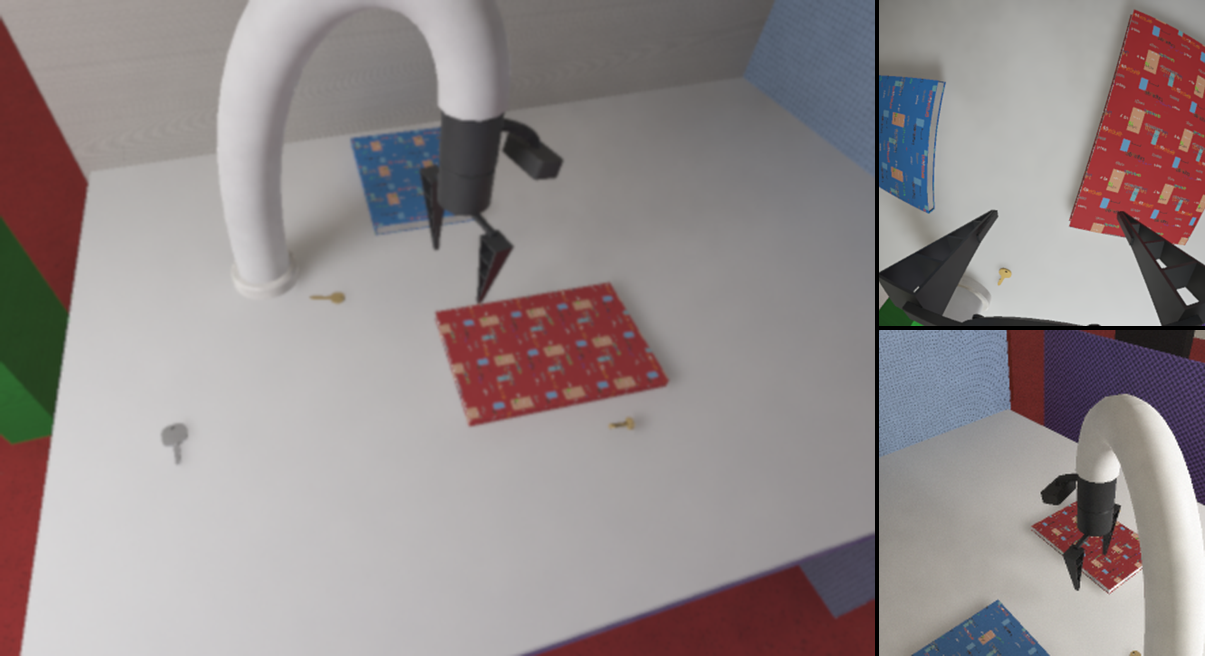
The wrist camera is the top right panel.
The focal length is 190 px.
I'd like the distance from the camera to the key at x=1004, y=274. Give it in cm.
25.0cm from the camera.
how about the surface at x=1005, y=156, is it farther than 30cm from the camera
No.
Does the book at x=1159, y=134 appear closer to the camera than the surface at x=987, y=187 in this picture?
Yes.
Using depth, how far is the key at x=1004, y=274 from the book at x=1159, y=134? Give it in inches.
They're about 10.9in apart.
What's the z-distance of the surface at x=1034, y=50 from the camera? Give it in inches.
About 6.9in from the camera.
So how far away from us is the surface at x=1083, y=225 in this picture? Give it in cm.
Somewhere near 20.0cm.
